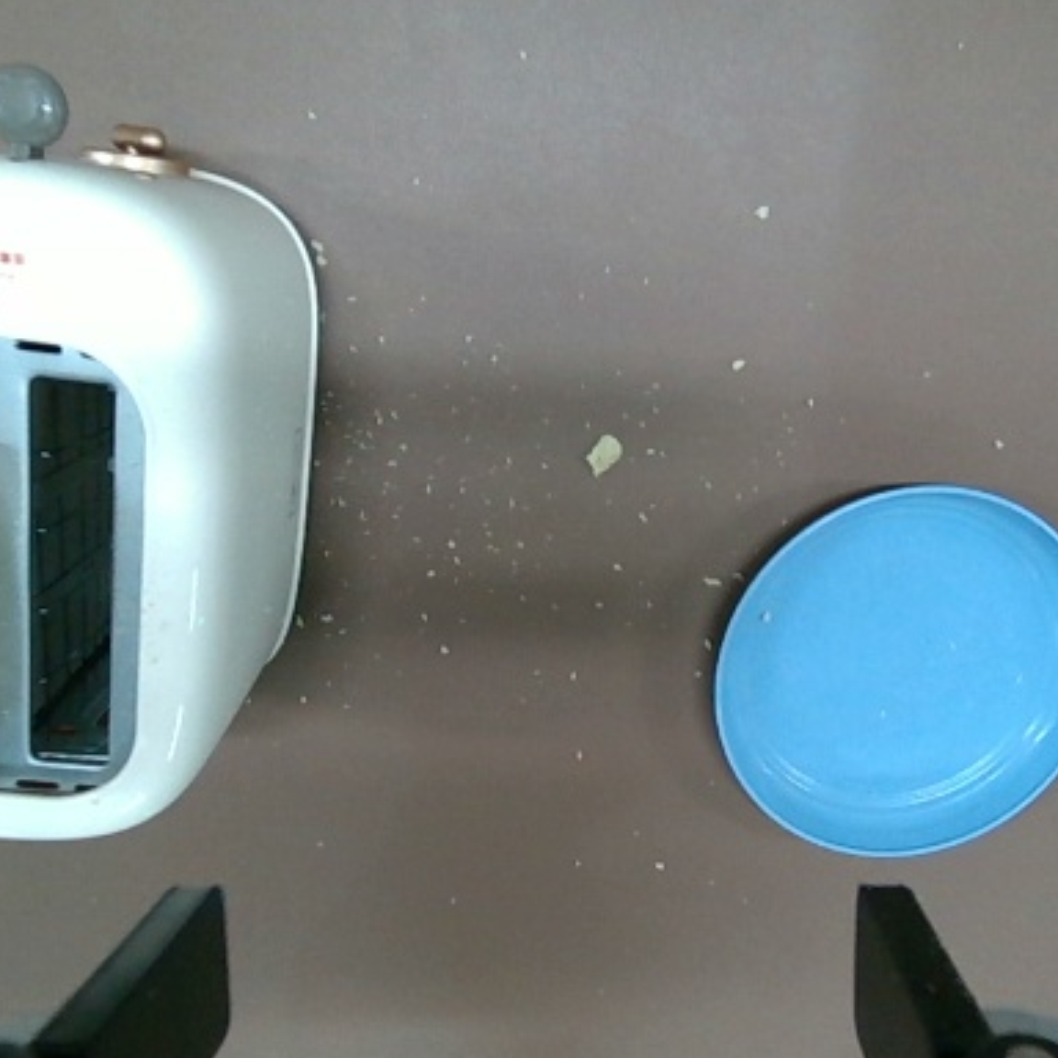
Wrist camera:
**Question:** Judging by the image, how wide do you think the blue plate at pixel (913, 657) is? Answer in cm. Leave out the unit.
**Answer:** 19.8

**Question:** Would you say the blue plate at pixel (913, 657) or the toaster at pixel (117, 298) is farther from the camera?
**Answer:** blue plate

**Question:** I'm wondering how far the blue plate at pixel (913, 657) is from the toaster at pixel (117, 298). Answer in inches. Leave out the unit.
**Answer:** 15.8

